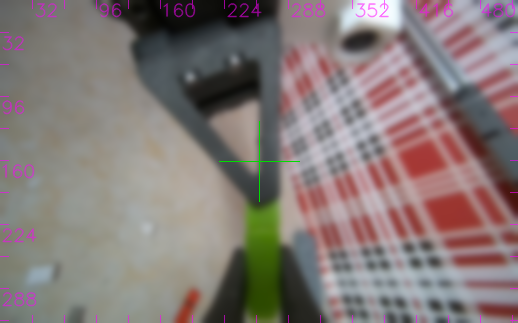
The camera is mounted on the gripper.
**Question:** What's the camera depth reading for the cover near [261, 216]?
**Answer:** 9.3 cm

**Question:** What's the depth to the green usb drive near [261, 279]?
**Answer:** 9.2 cm

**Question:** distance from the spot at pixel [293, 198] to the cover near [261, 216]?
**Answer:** 52.4 cm

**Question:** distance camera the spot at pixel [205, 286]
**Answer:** 31.4 cm

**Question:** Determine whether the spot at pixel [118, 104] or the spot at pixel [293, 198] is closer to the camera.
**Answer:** the spot at pixel [118, 104]

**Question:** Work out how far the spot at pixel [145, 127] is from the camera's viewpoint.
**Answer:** 35.4 cm

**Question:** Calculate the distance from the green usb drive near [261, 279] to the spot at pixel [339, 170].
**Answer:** 52.5 cm

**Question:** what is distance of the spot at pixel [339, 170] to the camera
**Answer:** 55.7 cm

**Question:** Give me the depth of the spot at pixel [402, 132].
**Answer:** 44.9 cm

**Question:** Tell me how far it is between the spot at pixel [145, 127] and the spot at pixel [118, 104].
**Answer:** 5.7 cm

